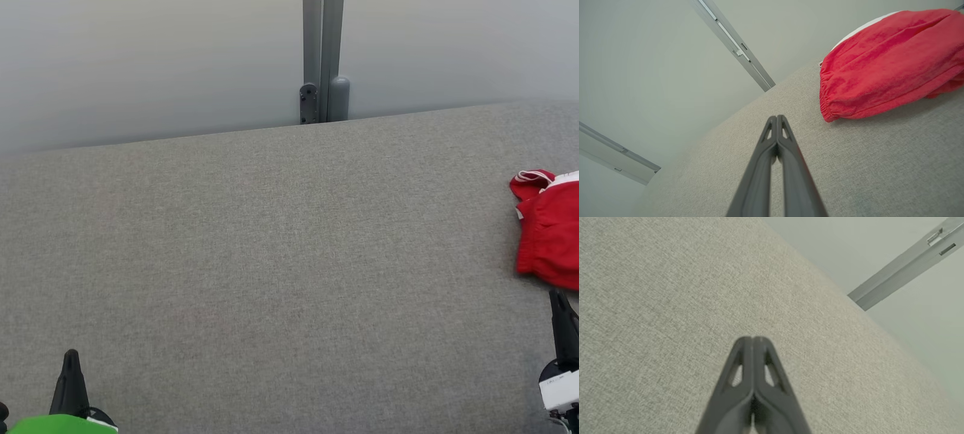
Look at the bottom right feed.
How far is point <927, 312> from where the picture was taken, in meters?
0.805 meters.
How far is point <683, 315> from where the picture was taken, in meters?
0.211 meters.
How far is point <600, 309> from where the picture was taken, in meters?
0.171 meters.
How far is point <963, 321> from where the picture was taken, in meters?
0.803 meters.
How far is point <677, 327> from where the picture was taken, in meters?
0.201 meters.
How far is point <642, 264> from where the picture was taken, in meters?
0.211 meters.
